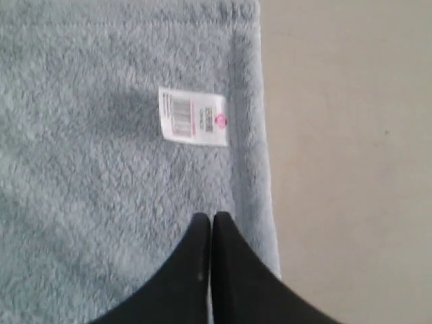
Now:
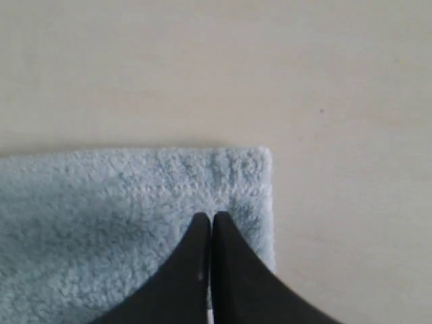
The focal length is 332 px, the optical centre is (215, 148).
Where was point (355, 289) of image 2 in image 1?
[314, 71]
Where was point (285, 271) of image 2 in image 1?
[267, 59]
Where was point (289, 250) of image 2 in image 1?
[270, 48]
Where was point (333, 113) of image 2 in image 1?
out of view
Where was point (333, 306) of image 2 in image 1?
[299, 80]
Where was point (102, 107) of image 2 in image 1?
out of view
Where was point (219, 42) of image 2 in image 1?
out of view
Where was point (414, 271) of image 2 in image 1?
[353, 60]
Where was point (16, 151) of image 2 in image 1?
out of view
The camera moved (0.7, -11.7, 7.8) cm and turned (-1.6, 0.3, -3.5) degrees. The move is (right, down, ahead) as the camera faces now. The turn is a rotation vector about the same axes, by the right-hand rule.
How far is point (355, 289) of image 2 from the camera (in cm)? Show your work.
Same point in image 1: (314, 71)
Lens distortion: small
Corrected for the turn = (314, 71) rotated by (1.6, -0.3, 3.5) degrees = (318, 67)
Shift in y = 67 − 289 = -222 px
Pixels from centre = 67 − 148 = -81 px
Depth = (focal length × move down − pixels from centre × move ahead) ÷ shift = (332 × (-11.7) − (-81) × 7.8) ÷ (-222) = (-3884.4 − (-631.8)) ÷ (-222) = -3252.6 ÷ (-222) = 14.7 cm
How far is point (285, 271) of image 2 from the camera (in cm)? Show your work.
Same point in image 1: (267, 59)
Lens distortion: small
Corrected for the turn = (267, 59) rotated by (1.6, -0.3, 3.5) degrees = (271, 52)
Shift in y = 52 − 271 = -219 px
Pixels from centre = 52 − 148 = -96 px
Depth = (focal length × move down − pixels from centre × move ahead) ÷ shift = (332 × (-11.7) − (-96) × 7.8) ÷ (-219) = (-3884.4 − (-748.8)) ÷ (-219) = -3135.6 ÷ (-219) = 14.3 cm
